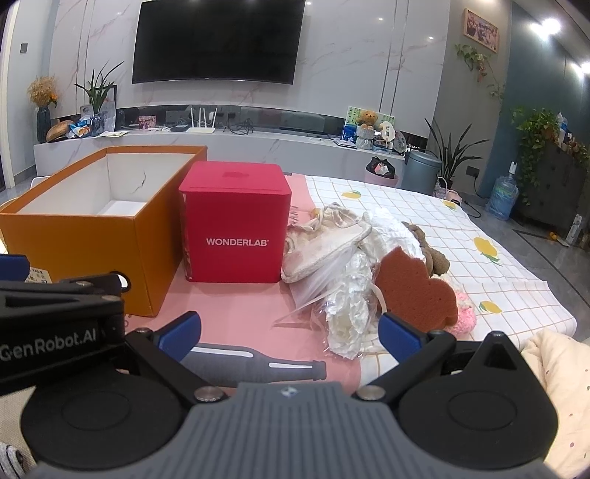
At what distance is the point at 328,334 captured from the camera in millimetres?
260

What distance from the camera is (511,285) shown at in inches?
15.72

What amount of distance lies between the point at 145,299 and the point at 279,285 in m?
0.160

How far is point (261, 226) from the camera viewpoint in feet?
0.963

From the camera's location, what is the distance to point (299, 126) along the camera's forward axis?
6.317 feet

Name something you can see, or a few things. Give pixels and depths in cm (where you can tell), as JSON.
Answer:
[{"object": "rust-brown sponge", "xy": [417, 287], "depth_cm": 28.2}, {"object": "tablecloth", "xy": [497, 272], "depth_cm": 43.4}, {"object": "brown plush", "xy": [431, 250], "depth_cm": 36.3}, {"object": "pink mat", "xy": [239, 309], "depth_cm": 29.5}, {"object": "cream drawstring pouch", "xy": [324, 243]}, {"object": "open orange box", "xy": [87, 239], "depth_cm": 20.3}]

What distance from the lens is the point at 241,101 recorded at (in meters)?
1.794

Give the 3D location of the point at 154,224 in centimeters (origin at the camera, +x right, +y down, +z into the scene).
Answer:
(-13.2, -2.3, 24.7)

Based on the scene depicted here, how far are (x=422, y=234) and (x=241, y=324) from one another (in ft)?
0.997

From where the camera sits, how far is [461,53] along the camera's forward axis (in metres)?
1.546

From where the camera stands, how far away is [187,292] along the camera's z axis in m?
0.304

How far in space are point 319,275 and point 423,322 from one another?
12.2 cm

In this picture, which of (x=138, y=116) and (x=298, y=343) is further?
(x=138, y=116)

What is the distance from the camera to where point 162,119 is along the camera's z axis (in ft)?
5.931

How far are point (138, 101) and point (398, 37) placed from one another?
2.049 meters

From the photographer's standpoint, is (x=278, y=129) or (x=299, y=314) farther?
(x=278, y=129)

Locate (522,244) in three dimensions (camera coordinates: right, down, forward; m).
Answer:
(1.906, -0.031, 1.679)
